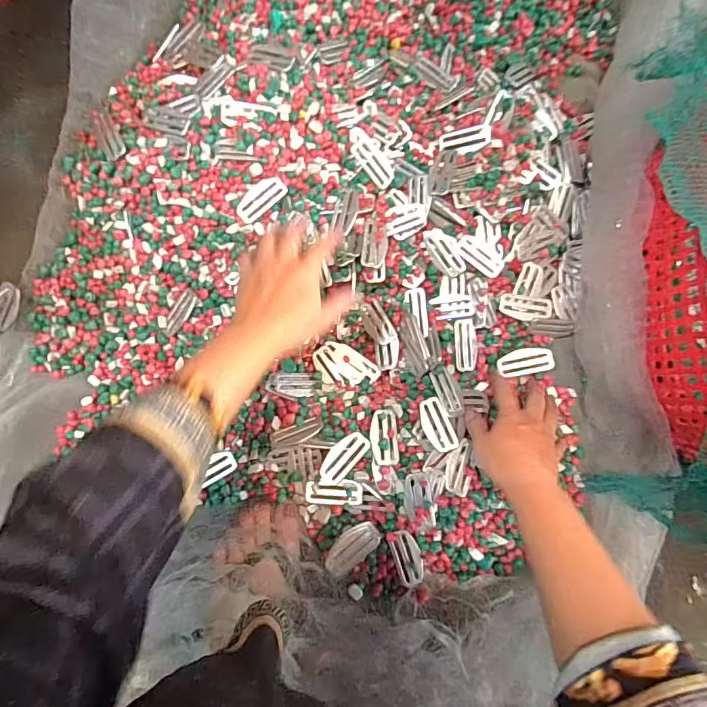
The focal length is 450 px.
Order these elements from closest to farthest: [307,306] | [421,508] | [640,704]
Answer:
[640,704], [307,306], [421,508]

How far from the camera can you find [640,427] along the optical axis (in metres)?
0.493

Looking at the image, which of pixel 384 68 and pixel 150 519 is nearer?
pixel 150 519

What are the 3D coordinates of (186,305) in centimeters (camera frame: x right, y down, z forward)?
(-18.8, -5.4, 50.4)

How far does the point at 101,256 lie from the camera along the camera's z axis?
509 millimetres

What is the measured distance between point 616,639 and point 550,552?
0.071m

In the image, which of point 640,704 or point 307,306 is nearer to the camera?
point 640,704

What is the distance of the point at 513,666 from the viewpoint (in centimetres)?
43.7

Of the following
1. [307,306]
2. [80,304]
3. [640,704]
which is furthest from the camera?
[80,304]

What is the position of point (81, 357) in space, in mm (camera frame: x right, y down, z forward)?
(-305, 4, 504)

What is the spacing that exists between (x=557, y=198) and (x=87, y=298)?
56.9 centimetres

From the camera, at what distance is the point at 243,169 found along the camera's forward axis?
501mm

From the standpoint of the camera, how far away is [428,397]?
0.497 m

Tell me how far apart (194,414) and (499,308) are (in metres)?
0.366

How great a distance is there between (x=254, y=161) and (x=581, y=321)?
41.6 centimetres

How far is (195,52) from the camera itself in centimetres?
54.0

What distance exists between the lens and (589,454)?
21.27 inches

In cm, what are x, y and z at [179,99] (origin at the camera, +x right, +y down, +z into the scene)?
(-20.0, -29.2, 51.6)

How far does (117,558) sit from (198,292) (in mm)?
309

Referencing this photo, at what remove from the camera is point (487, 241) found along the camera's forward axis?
542 mm

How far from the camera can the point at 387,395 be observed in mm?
510

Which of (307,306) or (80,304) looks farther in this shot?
(80,304)

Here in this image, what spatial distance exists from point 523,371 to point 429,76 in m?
0.386
